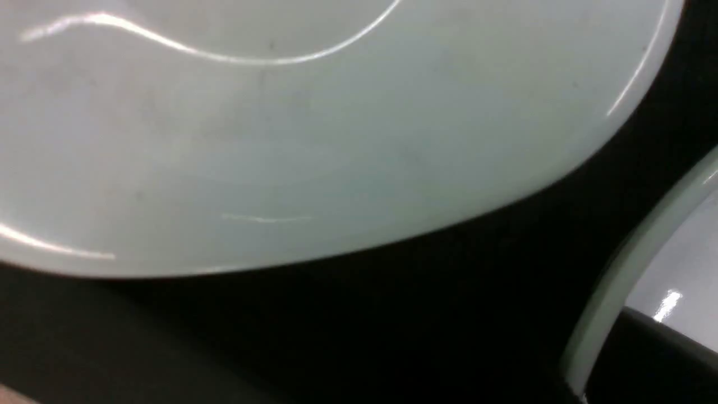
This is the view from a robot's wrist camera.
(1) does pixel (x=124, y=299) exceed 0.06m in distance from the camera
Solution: yes
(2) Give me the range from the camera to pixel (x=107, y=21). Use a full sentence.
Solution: From where the picture was taken, pixel (x=107, y=21) is about 0.085m away.
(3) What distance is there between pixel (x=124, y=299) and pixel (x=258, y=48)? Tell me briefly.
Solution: As the crow flies, pixel (x=124, y=299) to pixel (x=258, y=48) is 0.047m.
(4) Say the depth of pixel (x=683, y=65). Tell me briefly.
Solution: The camera is separated from pixel (x=683, y=65) by 0.107m.
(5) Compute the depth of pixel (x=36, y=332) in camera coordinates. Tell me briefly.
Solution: The depth at pixel (x=36, y=332) is 0.080m.
